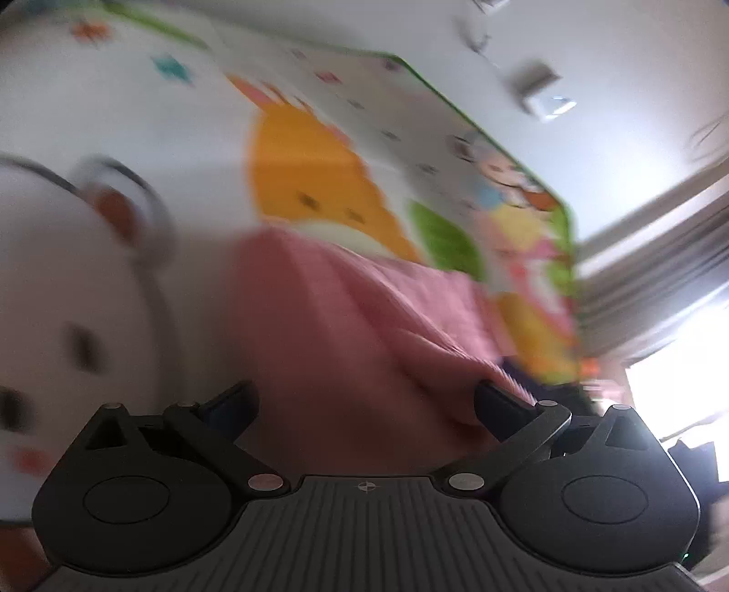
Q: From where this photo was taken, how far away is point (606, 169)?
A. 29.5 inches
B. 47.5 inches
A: B
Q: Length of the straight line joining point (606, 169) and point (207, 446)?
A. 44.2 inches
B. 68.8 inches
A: B
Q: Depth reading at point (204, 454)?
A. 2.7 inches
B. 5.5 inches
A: A
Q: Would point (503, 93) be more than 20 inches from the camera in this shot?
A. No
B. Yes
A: B
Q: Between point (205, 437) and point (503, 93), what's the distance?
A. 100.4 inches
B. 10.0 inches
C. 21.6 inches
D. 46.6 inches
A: D
